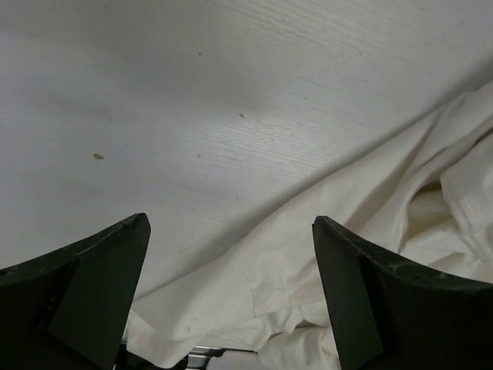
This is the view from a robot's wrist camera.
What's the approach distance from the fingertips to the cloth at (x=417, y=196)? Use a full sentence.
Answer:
Along where the gripper points, the separation between its tips and the cloth at (x=417, y=196) is 2.6 in.
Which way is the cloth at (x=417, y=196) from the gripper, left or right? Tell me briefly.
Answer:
The cloth at (x=417, y=196) is positioned to the gripper's right.
